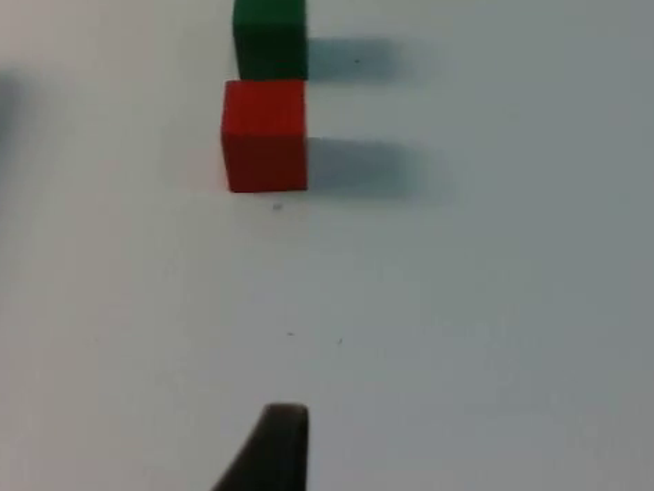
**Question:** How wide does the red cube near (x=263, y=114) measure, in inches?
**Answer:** 1.9 in

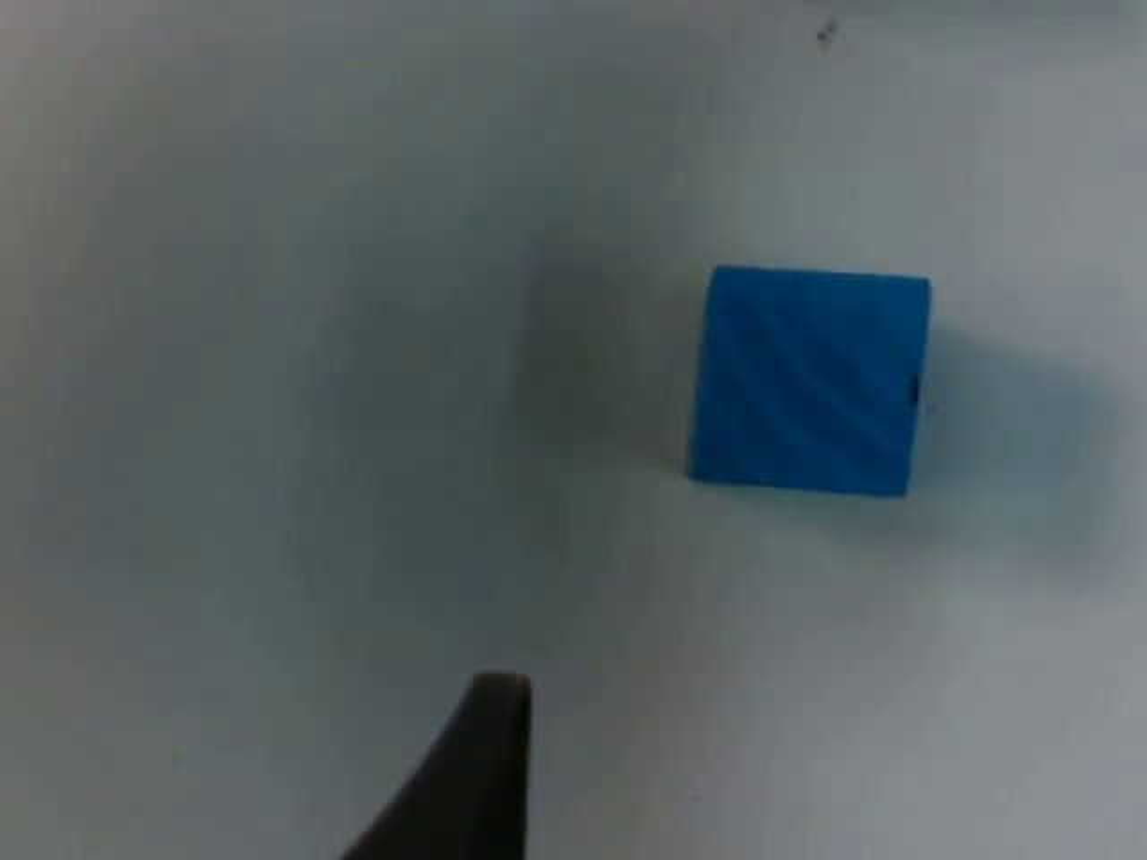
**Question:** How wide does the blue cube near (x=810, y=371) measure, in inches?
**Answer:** 1.9 in

